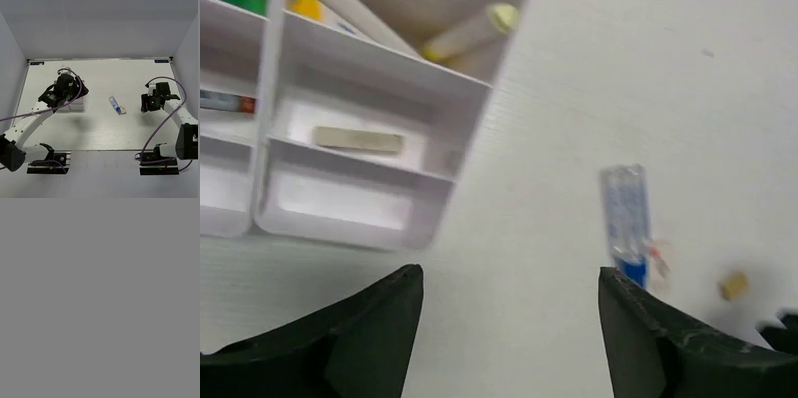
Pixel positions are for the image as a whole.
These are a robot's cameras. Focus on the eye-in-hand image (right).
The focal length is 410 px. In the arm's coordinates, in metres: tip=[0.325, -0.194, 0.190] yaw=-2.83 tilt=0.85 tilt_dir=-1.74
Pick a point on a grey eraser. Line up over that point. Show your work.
Grey eraser: at (358, 138)
Going straight down, the gripper lands at: (429, 231)
Offset right in the image: about -0.033 m
Offset up in the image: about 0.058 m
Image right, in the arm's axes = (cos(yaw), sin(yaw)) = (cos(-2.83), sin(-2.83)) = (-0.952, -0.307)
Image up, in the arm's axes = (-sin(yaw), cos(yaw)) = (0.307, -0.952)
Move = offset right * image right + offset up * image up = -0.033 * (-0.952, -0.307) + 0.058 * (0.307, -0.952) = (0.049, -0.045) m
New position = tip + move = (0.325, -0.194) + (0.049, -0.045) = (0.374, -0.239) m
Length of the move = sqrt(0.049^2 + (-0.045)^2) = 0.067 m
Lined up before moving (within 0.02 m)? 0.067 >= 0.02, so no
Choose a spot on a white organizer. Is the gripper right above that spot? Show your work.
White organizer: at (471, 113)
Going straight down, the gripper lands at: (429, 231)
Offset right in the image: about 0.019 m
Offset up in the image: about 0.069 m
Image right, in the arm's axes = (cos(yaw), sin(yaw)) = (cos(-2.83), sin(-2.83)) = (-0.952, -0.307)
Image up, in the arm's axes = (-sin(yaw), cos(yaw)) = (0.307, -0.952)
Move = offset right * image right + offset up * image up = 0.019 * (-0.952, -0.307) + 0.069 * (0.307, -0.952) = (0.003, -0.072) m
New position = tip + move = (0.325, -0.194) + (0.003, -0.072) = (0.328, -0.266) m
Length of the move = sqrt(0.003^2 + (-0.072)^2) = 0.072 m
Lined up (within 0.02 m)? 0.072 >= 0.02, so no
